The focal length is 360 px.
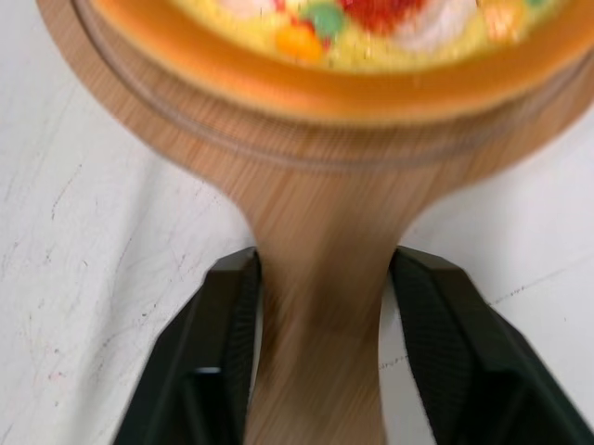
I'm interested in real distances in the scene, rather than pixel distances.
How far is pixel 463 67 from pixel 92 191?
0.11m

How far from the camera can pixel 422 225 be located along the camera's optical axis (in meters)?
0.10

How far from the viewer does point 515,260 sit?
104mm

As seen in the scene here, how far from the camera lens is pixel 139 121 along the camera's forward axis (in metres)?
0.11

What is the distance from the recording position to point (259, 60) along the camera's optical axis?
9.2 cm

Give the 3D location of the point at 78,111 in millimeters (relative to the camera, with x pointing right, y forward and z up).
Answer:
(-68, 110, 34)

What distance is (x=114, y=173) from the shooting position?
0.352ft

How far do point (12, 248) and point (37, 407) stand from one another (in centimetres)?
4.5

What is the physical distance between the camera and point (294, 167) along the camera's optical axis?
10.3 cm

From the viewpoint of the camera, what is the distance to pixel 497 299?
10.1 centimetres

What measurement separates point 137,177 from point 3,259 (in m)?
0.04

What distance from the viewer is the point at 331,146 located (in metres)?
0.10

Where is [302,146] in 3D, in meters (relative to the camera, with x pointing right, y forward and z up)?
(0.001, 0.102, 0.022)

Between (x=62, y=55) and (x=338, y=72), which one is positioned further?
(x=62, y=55)

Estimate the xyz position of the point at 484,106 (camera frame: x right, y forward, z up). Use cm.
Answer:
(5.0, 9.7, 3.2)

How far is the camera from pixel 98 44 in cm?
11.3

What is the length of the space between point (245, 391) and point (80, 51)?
0.371 ft

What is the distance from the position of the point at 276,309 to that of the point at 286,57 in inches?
2.58

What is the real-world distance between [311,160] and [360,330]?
48mm
